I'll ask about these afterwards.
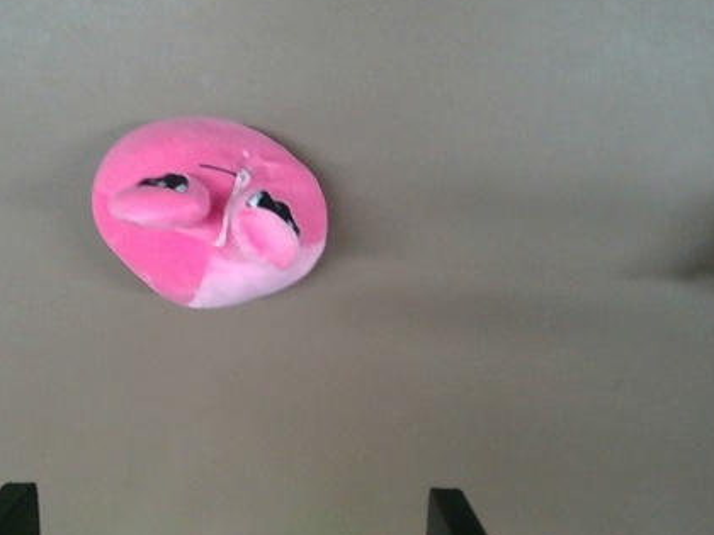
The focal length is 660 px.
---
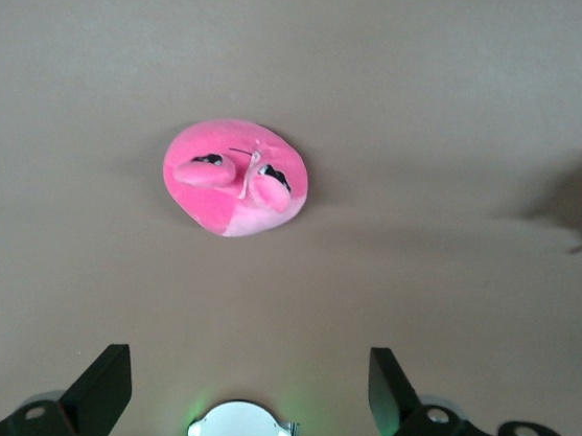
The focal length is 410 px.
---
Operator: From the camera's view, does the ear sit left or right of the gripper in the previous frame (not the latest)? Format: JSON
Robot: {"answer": "left"}
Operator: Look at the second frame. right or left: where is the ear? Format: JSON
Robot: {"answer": "left"}
